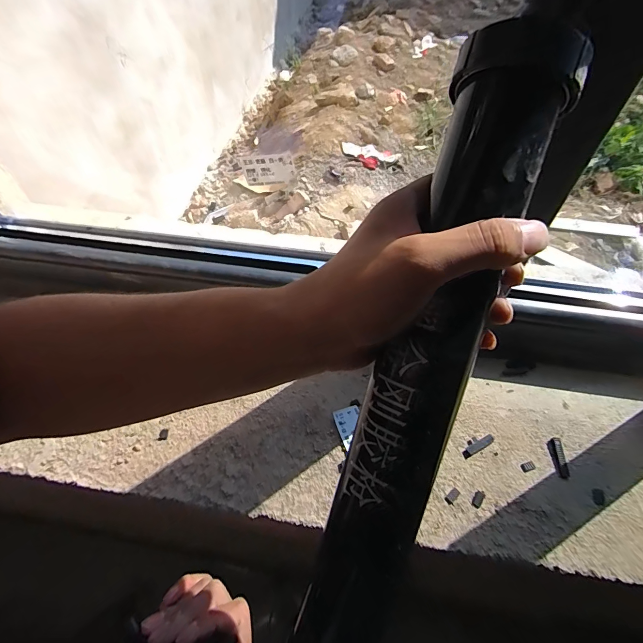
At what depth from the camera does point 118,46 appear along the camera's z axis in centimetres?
151.7

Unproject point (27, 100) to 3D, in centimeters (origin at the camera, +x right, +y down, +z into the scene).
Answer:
(-92.4, -69.5, 117.7)

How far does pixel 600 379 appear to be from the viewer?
42.0 centimetres

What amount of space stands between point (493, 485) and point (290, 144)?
2.189 meters

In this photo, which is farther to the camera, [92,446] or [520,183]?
[92,446]

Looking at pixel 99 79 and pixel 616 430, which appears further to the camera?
pixel 99 79

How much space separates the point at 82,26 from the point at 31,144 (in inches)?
21.24

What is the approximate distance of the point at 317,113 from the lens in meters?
2.238

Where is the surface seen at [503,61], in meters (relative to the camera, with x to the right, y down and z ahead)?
(0.087, -0.124, 0.178)

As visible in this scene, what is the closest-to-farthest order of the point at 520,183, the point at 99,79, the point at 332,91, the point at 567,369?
1. the point at 520,183
2. the point at 567,369
3. the point at 99,79
4. the point at 332,91

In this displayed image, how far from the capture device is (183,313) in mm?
214

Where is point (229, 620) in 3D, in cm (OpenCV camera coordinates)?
(-7.1, 22.9, 28.7)

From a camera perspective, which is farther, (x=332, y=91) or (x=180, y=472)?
(x=332, y=91)

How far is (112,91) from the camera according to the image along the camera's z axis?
1530 mm

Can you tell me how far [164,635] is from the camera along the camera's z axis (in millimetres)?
282

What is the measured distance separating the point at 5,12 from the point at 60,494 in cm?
136.4

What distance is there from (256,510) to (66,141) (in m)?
1.525

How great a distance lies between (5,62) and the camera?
3.594 feet

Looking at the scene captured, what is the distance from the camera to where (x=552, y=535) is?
12.92 inches

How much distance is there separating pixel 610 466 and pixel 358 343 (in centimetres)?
34.0

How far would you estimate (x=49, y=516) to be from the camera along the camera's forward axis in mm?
978

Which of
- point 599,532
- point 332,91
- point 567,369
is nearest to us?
point 599,532

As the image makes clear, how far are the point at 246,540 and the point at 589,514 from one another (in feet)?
2.187
